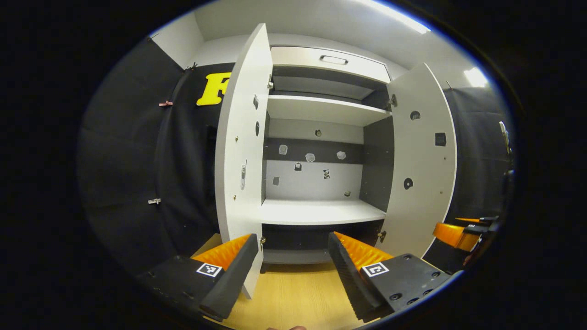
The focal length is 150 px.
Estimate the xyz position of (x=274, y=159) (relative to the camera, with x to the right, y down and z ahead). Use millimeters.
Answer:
(-79, -40, 653)

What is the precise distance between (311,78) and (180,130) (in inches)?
30.01

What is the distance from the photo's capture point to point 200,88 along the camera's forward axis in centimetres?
65.9

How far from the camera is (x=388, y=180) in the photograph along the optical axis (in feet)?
1.447

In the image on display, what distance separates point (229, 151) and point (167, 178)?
818 mm

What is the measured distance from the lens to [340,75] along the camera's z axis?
41.4cm

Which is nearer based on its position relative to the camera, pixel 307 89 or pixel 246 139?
pixel 246 139

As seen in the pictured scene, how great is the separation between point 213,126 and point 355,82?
28.56 inches

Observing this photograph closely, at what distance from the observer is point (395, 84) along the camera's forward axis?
0.326 m

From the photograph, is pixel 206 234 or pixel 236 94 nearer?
pixel 236 94

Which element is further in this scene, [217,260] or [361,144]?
[361,144]

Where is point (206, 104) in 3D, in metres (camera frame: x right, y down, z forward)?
(-0.498, -0.411, 0.674)

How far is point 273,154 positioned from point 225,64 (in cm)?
80.6

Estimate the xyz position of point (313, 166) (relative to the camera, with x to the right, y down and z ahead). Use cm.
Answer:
(9.6, -0.5, 65.3)

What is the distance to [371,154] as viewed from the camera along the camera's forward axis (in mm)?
572

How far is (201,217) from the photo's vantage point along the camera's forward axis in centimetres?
69.1

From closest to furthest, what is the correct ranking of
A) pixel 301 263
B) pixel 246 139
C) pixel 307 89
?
pixel 246 139 → pixel 301 263 → pixel 307 89

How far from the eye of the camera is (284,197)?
0.655 m

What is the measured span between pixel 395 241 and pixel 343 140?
0.527 meters

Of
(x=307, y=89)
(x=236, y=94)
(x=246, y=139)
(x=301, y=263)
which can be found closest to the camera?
(x=236, y=94)

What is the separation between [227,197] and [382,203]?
52.5cm

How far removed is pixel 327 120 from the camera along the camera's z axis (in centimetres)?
62.0

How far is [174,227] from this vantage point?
0.653m
